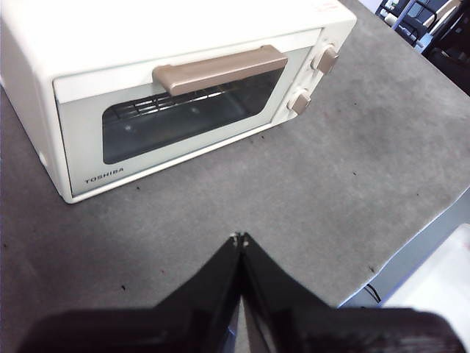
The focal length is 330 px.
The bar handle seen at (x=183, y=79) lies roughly 183 millimetres from the fingertips.
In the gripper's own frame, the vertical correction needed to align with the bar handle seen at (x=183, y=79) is 51 millimetres up.
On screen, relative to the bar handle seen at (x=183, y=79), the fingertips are lower.
